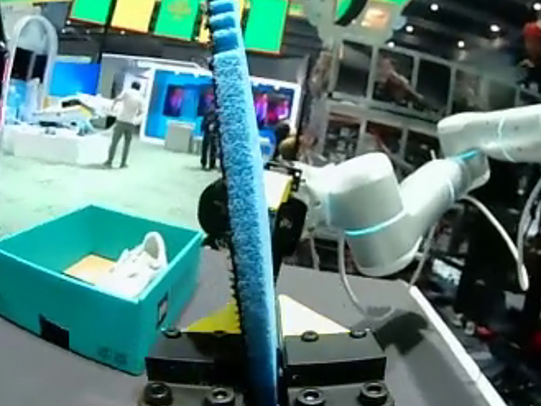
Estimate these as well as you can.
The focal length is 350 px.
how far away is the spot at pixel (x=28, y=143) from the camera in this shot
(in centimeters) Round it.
~434 cm
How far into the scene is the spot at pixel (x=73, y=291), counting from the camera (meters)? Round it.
~0.44 m
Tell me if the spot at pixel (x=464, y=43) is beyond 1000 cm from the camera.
nope
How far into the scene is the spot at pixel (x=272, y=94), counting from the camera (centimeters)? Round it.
~669 cm
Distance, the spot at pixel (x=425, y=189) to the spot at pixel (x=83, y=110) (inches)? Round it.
~238 in
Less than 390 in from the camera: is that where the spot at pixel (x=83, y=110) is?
yep
